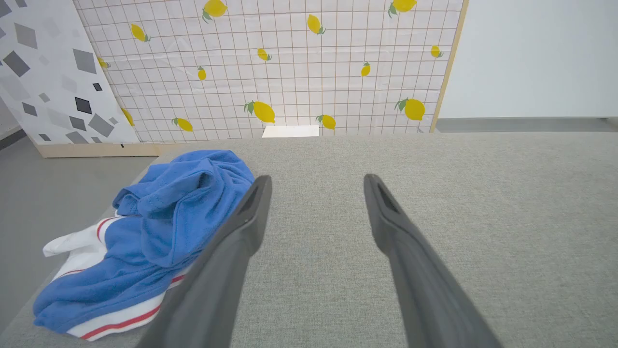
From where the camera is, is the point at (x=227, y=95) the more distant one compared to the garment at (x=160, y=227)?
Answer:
Yes.
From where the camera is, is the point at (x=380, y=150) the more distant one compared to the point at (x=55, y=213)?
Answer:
No.
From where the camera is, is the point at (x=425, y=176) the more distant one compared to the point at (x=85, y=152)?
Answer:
No.
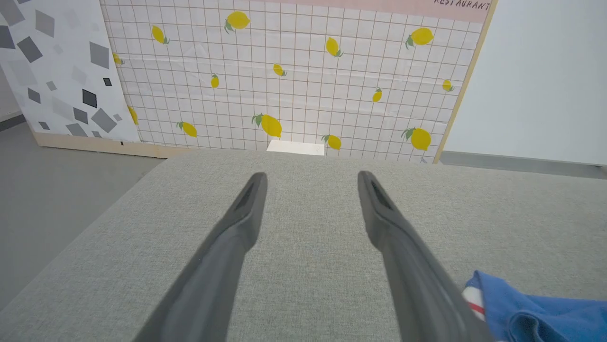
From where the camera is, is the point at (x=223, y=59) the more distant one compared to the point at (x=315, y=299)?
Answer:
Yes.
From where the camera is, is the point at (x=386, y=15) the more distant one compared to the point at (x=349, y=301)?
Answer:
Yes.
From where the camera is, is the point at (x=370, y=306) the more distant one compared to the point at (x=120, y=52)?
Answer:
No.
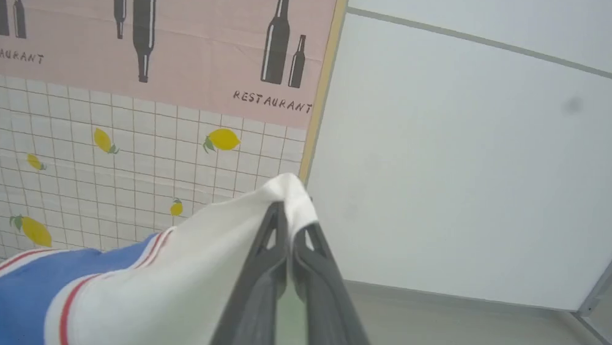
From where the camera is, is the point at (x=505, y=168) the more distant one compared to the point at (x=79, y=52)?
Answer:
Yes.
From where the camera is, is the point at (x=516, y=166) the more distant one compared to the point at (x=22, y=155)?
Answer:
Yes.
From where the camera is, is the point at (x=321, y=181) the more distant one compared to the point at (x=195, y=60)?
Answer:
Yes.
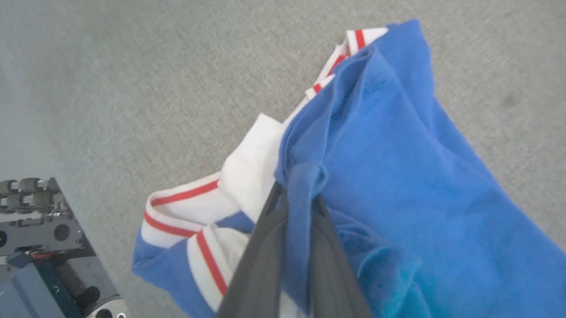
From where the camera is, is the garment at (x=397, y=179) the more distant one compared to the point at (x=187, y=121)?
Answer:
No.
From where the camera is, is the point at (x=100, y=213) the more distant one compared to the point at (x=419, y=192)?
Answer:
Yes.
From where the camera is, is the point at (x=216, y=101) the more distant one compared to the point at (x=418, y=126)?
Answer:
Yes.
